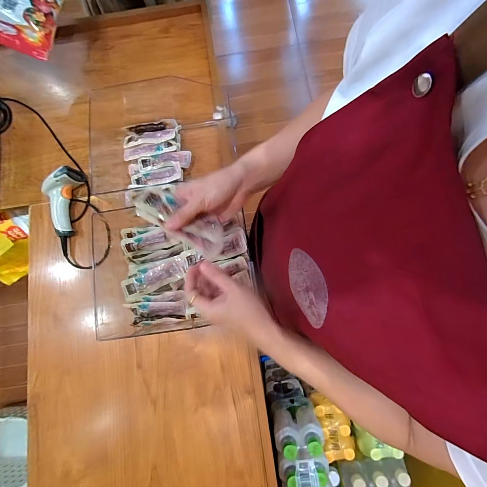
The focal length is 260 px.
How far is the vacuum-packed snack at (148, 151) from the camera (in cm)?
57.4
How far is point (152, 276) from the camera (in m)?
0.483
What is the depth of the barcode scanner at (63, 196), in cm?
58.1
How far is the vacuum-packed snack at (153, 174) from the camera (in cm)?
56.6
